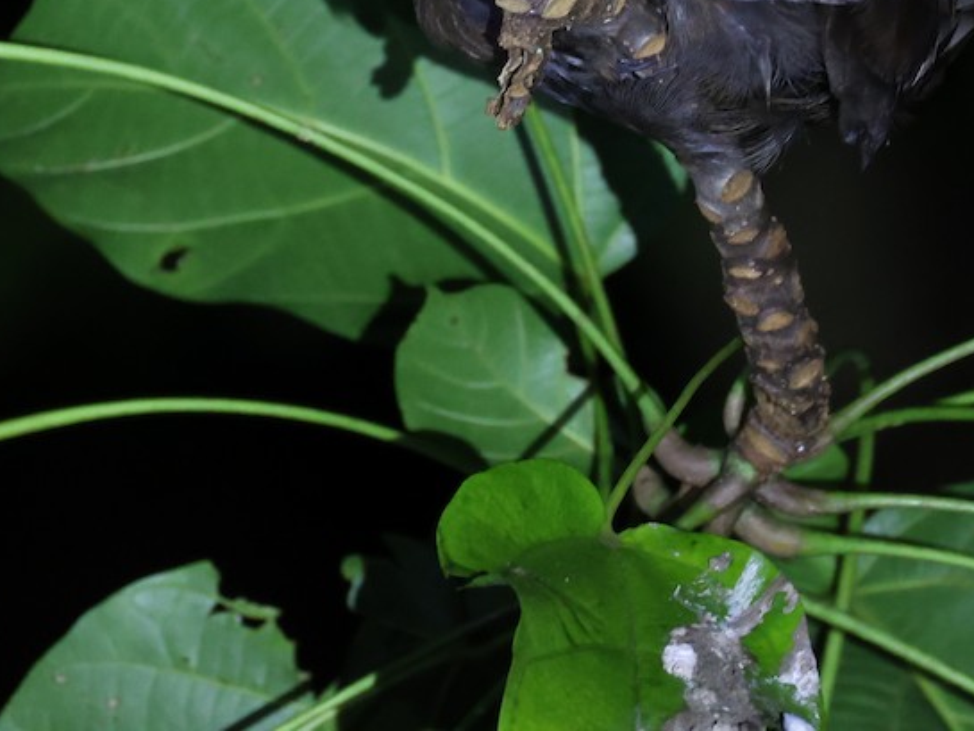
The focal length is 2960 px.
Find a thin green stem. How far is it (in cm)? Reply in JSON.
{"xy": [208, 408], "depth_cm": 118.3}
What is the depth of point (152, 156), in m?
1.255
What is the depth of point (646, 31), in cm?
106.4
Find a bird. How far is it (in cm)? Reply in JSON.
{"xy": [712, 6], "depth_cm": 109.6}
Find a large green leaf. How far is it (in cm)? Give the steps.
Position in the image: (268, 127)
Edges: (18, 31), (622, 256)
Span in the image = √((622 − 18)² + (256 − 31)²) = 645 px
True span ≈ 27.5 cm
Distance from the camera = focal length × true span ÷ span in the image = 2960 × 27.5 ÷ 645 = 126.2 cm
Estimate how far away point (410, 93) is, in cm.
127.4
